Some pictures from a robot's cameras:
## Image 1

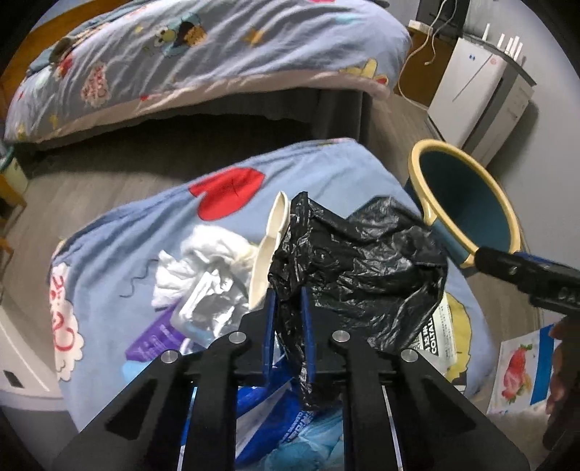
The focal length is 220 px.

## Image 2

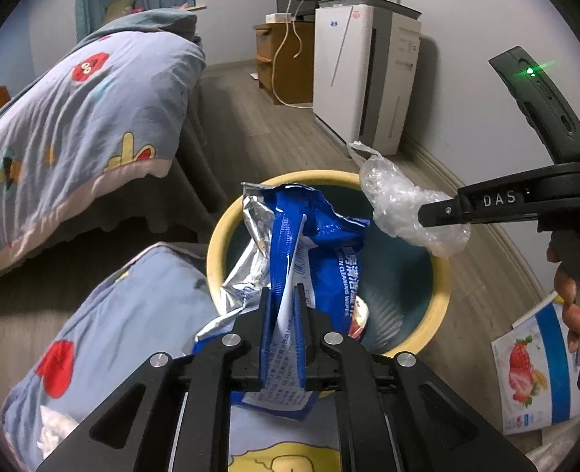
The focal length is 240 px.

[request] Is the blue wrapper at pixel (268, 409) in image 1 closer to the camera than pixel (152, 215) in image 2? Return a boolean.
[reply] true
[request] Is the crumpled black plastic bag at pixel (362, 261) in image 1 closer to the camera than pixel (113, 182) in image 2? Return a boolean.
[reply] true
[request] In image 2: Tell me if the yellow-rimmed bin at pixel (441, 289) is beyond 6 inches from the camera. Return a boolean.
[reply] true
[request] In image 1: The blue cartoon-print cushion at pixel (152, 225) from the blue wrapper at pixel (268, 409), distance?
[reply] approx. 8.5 inches
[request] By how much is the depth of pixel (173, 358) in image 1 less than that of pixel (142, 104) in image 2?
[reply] 5.7 inches
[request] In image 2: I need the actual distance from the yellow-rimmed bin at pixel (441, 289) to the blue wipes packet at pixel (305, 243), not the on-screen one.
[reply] approx. 6.3 inches
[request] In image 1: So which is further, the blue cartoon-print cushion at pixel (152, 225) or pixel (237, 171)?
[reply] pixel (237, 171)
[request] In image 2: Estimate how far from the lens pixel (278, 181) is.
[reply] approx. 11.7 inches
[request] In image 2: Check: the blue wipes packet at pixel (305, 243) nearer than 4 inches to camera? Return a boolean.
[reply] false
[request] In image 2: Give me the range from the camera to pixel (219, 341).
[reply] approx. 2.9 inches
